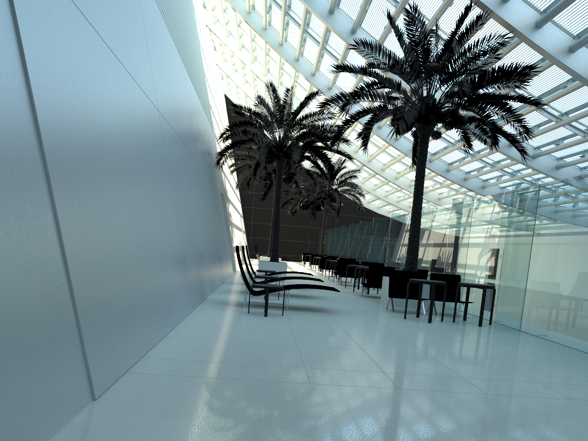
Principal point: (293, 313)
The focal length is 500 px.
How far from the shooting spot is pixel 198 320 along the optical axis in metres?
7.58

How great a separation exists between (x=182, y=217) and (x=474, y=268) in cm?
664

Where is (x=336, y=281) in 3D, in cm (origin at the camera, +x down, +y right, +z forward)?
(-126, 166, 1972)

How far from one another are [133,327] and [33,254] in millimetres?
1870

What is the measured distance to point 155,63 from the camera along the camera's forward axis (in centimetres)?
852

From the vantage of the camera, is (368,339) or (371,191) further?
(371,191)

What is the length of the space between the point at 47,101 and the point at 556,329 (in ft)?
25.4

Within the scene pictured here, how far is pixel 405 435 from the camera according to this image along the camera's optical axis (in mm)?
3384

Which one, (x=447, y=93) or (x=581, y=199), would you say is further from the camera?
(x=447, y=93)

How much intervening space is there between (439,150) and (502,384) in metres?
20.0

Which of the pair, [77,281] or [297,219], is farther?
[297,219]

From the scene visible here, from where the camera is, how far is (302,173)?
2147cm

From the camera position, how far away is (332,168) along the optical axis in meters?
18.6

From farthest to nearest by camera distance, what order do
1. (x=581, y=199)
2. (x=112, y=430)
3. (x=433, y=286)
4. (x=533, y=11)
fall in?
1. (x=533, y=11)
2. (x=433, y=286)
3. (x=581, y=199)
4. (x=112, y=430)

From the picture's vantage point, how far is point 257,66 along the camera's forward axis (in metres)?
28.2

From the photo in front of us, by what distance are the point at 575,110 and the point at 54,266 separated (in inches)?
612

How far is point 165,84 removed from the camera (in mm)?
9203

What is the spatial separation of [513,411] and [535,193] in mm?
6132

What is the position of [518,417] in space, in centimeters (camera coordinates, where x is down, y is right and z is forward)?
(83, 179, 398)

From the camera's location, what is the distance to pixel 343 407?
387 centimetres

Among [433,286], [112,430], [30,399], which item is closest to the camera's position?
[30,399]

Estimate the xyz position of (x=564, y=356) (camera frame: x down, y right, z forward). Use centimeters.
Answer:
(59, 374, 693)

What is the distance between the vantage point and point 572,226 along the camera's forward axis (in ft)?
25.9
